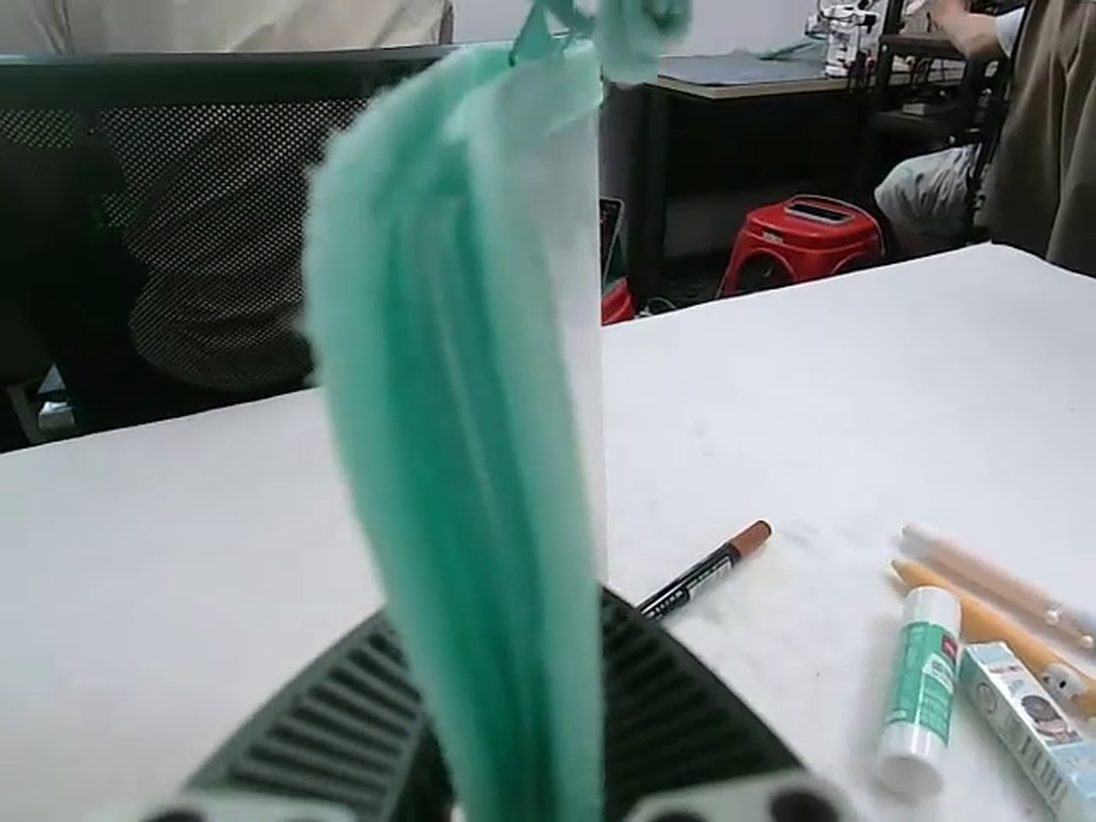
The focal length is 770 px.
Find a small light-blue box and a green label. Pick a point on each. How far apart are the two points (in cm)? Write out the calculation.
Small light-blue box: pixel (1036, 735), depth ≈ 23.8 cm
Green label: pixel (917, 687), depth ≈ 25.4 cm
Gap across the image ≈ 3.1 cm
Depth gap = 25.4 − 23.8 = 1.6 cm
Total distance = √(gap across the image² + depth gap²) = √(3.1² + 1.6²) = 3.5 cm
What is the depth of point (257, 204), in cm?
68.2
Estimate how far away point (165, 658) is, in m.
0.29
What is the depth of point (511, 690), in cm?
9.2
